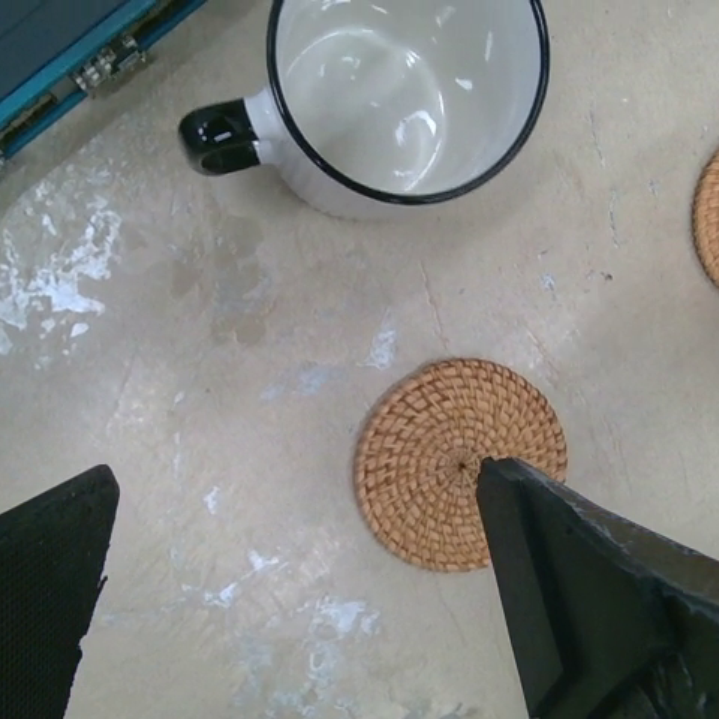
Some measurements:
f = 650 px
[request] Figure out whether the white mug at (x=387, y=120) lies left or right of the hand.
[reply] right
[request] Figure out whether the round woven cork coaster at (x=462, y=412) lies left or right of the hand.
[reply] right
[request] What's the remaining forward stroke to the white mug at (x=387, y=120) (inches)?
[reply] about 7.7in
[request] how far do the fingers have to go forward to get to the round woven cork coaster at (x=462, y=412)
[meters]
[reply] about 0.111m
